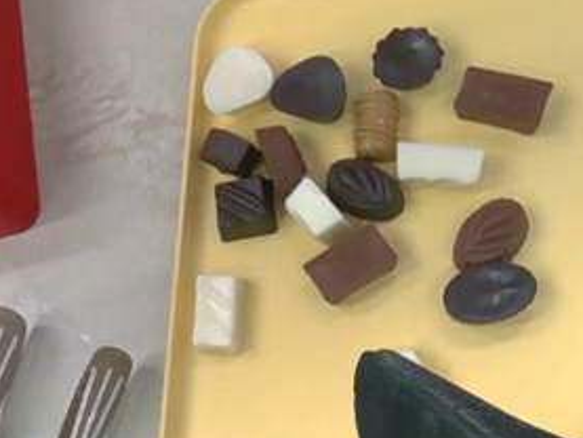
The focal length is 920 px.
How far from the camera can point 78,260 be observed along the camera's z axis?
1.477 feet

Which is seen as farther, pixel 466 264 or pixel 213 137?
pixel 213 137

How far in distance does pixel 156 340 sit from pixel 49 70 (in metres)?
0.16

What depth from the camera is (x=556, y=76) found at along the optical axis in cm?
43.7

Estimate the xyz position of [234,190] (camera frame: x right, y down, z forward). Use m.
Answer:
(-0.028, -0.013, 0.428)

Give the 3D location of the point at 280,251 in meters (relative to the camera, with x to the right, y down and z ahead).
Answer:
(-0.007, 0.016, 0.433)

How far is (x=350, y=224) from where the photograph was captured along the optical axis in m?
0.41

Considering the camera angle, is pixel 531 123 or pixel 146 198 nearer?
pixel 531 123

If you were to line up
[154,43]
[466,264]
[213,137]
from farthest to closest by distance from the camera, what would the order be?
[154,43] > [213,137] > [466,264]

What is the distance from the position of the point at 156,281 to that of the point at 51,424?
8.7 centimetres

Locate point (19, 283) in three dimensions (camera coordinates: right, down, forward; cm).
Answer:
(-13.9, 3.3, 45.2)

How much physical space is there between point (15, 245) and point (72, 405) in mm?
91

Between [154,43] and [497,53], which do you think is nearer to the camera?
[497,53]

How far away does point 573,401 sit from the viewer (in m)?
0.39

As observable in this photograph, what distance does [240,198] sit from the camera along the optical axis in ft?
1.40

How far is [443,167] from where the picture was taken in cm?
41.3

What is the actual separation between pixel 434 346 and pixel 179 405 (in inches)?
4.52

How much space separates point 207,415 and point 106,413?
0.05m

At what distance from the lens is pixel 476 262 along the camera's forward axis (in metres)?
0.40

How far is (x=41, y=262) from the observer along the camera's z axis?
0.45 m

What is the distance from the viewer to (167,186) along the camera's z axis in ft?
1.49

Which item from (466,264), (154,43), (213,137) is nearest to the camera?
(466,264)

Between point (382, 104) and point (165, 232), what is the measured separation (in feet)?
0.38
